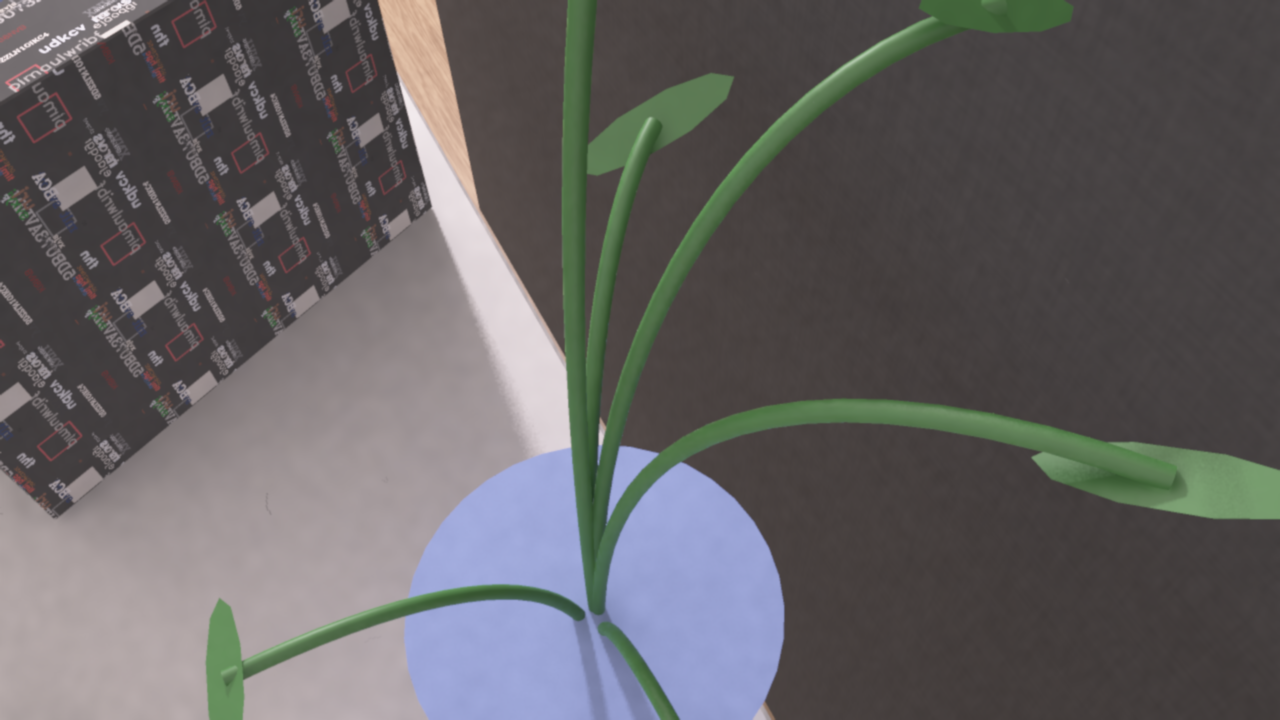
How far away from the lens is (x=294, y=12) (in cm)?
40.7

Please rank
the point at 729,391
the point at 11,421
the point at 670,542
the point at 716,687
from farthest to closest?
the point at 729,391, the point at 11,421, the point at 670,542, the point at 716,687

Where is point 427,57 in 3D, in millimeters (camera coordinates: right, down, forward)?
(-333, -474, 1648)

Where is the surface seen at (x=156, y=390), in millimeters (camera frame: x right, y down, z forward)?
(-205, 13, 445)

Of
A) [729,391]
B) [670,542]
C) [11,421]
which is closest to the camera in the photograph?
[670,542]

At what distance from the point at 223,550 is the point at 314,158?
0.169 meters

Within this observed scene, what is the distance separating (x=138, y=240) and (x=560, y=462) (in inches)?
7.69

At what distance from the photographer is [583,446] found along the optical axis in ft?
0.756

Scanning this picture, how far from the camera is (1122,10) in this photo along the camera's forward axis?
1.004ft

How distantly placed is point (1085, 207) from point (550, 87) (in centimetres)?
61.0

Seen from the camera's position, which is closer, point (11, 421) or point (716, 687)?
point (716, 687)

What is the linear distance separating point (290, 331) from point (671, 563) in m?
0.261

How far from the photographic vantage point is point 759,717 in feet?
1.250

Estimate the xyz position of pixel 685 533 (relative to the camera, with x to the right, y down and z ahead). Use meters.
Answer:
(0.014, 0.052, 0.317)

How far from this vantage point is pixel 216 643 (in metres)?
0.237

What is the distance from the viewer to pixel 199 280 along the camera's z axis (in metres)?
0.435

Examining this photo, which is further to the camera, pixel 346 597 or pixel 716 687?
pixel 346 597

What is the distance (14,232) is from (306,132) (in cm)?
12.3

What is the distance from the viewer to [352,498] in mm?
439

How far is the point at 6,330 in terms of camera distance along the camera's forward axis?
373 mm

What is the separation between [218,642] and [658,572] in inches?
4.87

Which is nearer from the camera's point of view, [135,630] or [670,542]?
[670,542]

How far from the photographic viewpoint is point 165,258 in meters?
0.415
